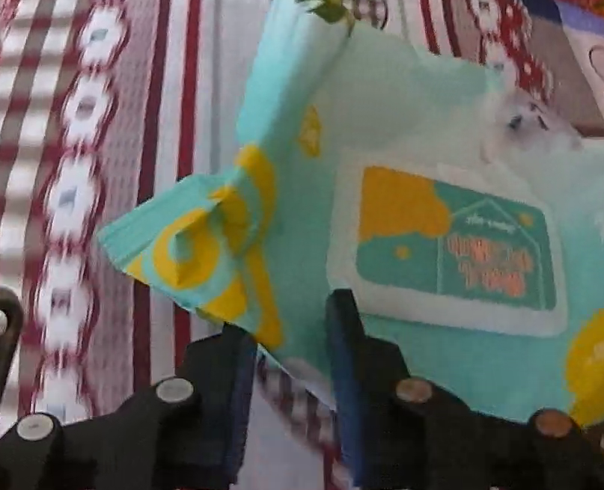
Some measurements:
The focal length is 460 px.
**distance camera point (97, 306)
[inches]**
5.6 in

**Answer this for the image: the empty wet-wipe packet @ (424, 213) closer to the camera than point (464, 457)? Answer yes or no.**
no

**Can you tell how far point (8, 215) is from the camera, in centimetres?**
14.4 cm

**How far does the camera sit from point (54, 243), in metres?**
0.145 m

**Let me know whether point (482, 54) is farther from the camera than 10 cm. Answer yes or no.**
yes

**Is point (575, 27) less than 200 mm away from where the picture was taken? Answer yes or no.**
no

